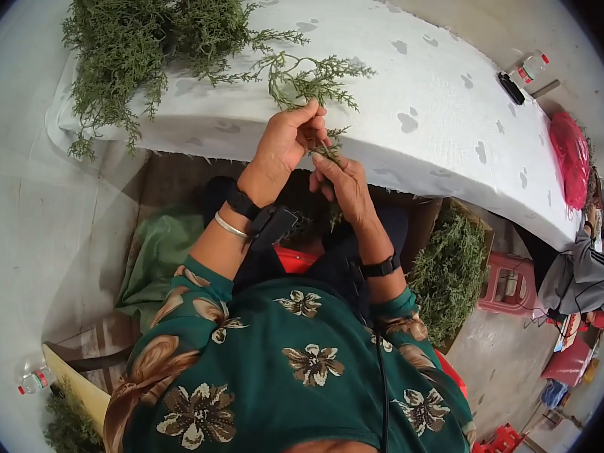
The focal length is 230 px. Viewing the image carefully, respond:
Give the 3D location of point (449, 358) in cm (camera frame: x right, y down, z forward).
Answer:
(108.7, 93.7, 122.3)

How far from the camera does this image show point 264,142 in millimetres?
284

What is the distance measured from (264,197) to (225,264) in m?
0.108

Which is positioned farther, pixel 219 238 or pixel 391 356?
pixel 219 238

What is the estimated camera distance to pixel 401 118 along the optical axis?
15.37 inches

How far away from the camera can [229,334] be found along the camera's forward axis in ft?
0.797

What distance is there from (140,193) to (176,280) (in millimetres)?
1111

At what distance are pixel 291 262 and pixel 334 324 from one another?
0.347 m

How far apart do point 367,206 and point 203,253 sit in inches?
9.34

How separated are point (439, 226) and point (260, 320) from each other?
2.048 ft

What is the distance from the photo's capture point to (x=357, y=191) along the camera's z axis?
29.4 cm

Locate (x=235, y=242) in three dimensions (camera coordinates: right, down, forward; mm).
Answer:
(-92, 23, 313)

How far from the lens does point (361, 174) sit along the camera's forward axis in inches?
11.78

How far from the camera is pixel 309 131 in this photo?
0.329 m

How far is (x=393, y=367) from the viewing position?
227mm

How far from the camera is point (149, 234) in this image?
753mm

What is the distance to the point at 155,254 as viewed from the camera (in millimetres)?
808

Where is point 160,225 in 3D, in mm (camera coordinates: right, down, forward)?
(-532, -6, 757)

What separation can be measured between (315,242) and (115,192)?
3.116ft
